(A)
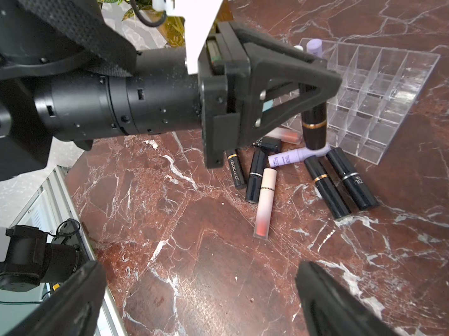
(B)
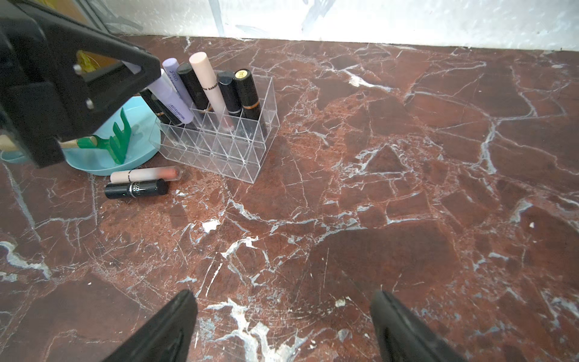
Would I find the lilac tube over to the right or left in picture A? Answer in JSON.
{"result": "right"}
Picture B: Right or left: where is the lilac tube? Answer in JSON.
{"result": "left"}
